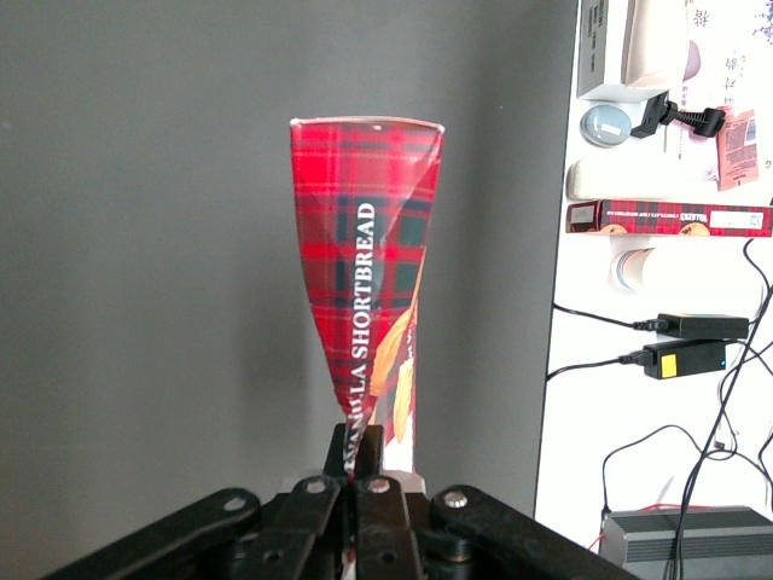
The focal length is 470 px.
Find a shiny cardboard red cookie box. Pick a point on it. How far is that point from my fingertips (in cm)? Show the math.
Where the fingertips would meet: pixel (355, 446), depth ≈ 16.3 cm
Shiny cardboard red cookie box: pixel (605, 216), depth ≈ 58.5 cm
Forward = object depth − fingertip depth = 58.5 − 16.3 = 42.2 cm
Right of the fingertips ≈ 28.2 cm
Down from the fingertips ≈ -15.2 cm
Total distance = √(forward² + right² + down²) = √(42.2² + 28.2² + (-15.2)²) = 53.0 cm
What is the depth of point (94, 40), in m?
0.533
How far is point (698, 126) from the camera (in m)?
0.641
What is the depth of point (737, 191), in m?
0.663
